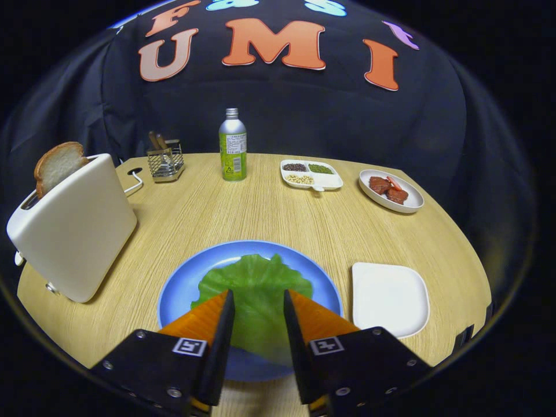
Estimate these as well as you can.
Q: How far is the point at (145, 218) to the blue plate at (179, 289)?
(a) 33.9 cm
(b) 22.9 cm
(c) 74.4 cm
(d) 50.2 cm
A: (b)
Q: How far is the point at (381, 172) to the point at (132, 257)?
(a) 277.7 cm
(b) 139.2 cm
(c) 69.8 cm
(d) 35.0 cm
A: (c)
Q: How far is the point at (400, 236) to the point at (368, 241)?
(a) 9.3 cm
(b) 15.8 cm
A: (a)
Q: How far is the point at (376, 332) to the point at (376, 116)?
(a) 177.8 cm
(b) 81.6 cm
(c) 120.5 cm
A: (b)
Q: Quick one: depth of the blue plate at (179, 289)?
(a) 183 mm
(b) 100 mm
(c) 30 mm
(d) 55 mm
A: (a)
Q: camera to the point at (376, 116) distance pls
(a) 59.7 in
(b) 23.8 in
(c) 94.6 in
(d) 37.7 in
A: (b)
